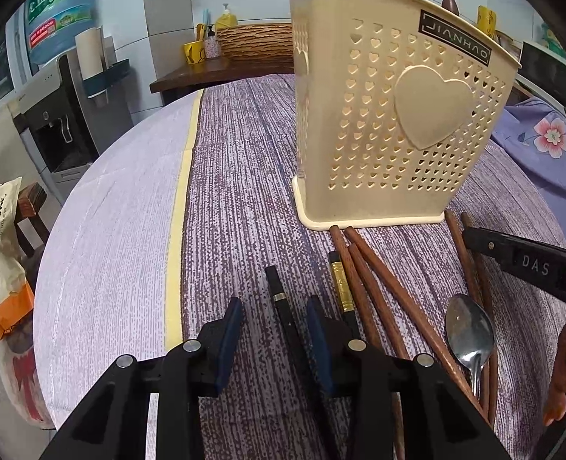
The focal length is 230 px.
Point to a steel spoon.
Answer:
(469, 332)

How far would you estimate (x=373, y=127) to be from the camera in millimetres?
102

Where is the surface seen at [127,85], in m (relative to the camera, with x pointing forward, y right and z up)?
(0.594, -0.571, 0.555)

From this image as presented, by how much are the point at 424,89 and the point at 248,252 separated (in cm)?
14.0

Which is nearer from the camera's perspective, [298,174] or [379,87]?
[379,87]

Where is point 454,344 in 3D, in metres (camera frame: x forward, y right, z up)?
(0.102, 0.109, -0.069)

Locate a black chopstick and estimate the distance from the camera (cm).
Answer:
[284,309], 12.2 cm

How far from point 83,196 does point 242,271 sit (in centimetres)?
22.5

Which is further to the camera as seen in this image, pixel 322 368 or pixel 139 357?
pixel 139 357

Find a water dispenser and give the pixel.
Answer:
(50, 113)

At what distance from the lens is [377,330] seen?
0.112m

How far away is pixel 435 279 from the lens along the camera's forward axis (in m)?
0.134

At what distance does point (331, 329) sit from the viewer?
0.276 feet

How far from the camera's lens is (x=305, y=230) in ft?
0.527

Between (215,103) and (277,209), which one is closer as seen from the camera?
(277,209)

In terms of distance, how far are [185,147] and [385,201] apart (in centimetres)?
21.2

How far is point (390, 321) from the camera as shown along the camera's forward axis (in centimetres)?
11.4

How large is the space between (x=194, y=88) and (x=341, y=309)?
783 mm

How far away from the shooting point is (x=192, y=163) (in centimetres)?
21.5

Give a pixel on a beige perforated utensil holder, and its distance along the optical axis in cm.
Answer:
(396, 132), 10.3 cm

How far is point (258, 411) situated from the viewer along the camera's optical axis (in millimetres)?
88
